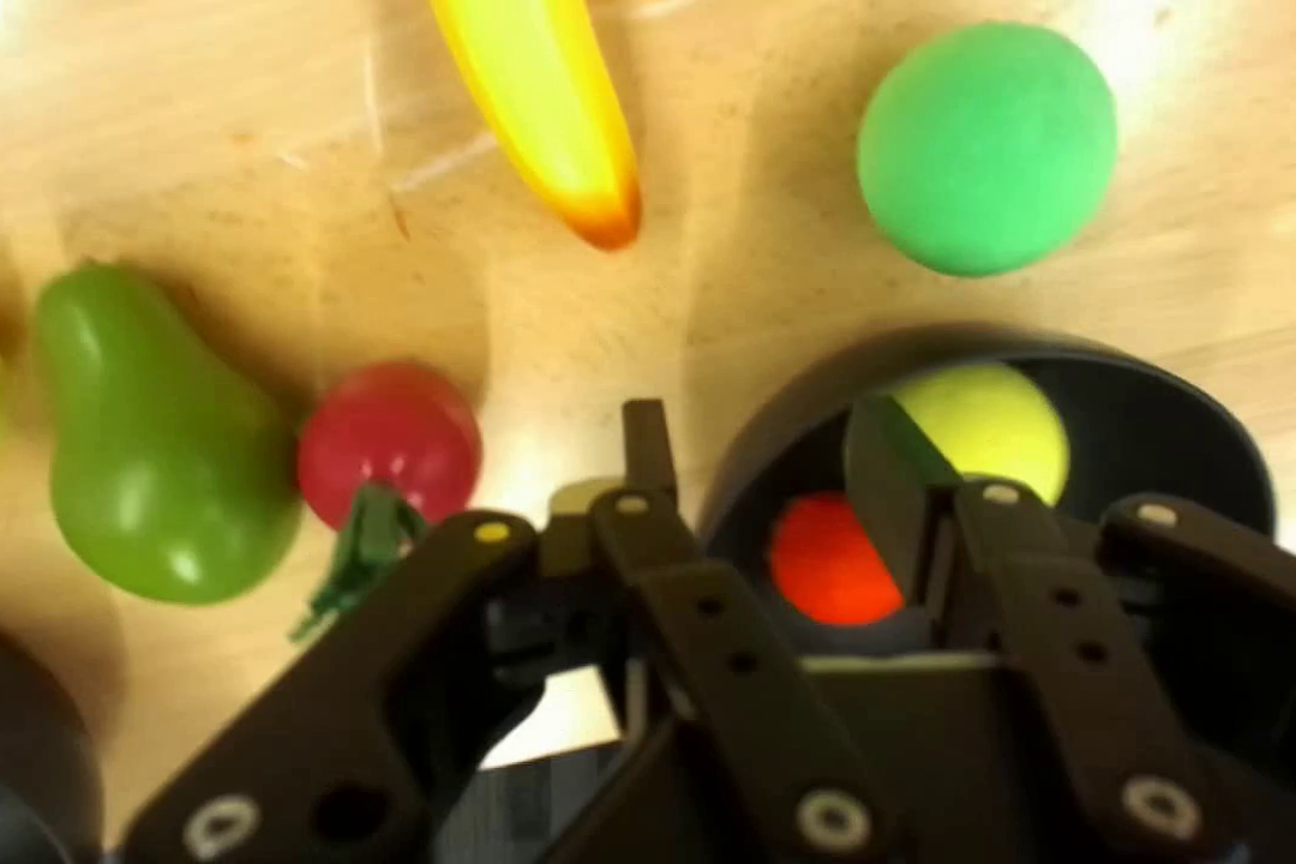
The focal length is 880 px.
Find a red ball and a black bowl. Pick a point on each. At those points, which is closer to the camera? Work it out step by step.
Red ball: at (389, 433), depth ≈ 23.2 cm
Black bowl: at (1157, 439), depth ≈ 26.0 cm
Compare the depths: 23.2 < 26.0
Closer to the camera: red ball
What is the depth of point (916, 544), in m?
0.14
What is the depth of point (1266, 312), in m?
0.28
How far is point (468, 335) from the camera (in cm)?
27.0
